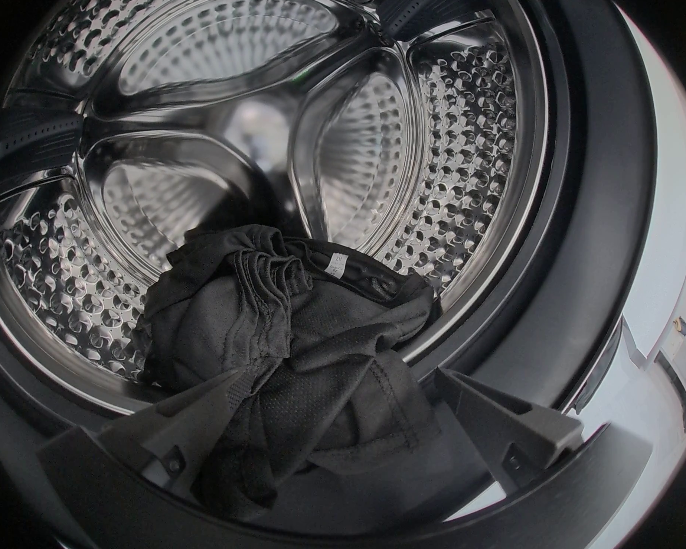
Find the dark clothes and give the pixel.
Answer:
(281, 325)

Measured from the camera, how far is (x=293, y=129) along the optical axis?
181 mm

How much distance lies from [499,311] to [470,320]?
1.8cm

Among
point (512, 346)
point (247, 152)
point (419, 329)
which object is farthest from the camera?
point (247, 152)

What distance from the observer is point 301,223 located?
240 millimetres

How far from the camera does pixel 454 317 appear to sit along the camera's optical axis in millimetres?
106

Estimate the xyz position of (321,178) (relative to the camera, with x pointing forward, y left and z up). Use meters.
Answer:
(0.231, 0.027, 0.123)

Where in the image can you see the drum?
[459,139]

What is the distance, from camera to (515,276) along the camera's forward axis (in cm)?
9.0

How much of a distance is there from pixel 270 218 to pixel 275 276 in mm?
116

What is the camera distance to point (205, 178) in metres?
0.180

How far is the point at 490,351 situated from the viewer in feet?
0.283

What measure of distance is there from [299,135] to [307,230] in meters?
0.117

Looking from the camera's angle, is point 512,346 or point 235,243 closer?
point 512,346

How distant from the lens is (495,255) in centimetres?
10.3

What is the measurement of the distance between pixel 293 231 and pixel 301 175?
0.228 ft

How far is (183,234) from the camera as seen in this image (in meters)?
0.205

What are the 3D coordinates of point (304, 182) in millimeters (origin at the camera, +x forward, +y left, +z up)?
(219, 46, 112)

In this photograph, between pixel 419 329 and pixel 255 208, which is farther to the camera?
pixel 255 208
